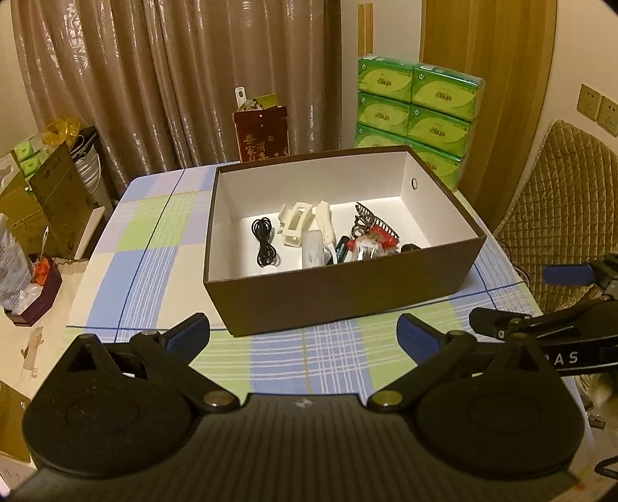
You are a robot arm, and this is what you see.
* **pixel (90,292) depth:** 15 in
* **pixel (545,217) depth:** 25 in
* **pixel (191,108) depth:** 46 in
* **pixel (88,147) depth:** 42 in
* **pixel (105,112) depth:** 43 in
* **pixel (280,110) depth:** 18 in
